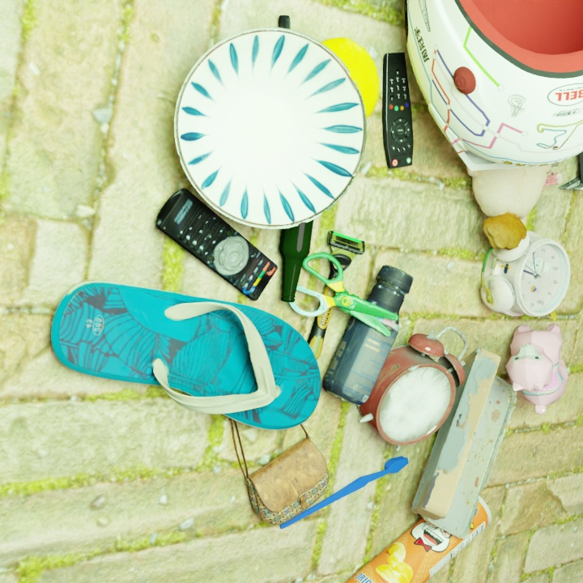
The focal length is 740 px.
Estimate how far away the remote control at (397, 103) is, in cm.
83.1
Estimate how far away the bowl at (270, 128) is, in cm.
69.5
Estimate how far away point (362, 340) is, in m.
0.813
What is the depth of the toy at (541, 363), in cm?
98.0
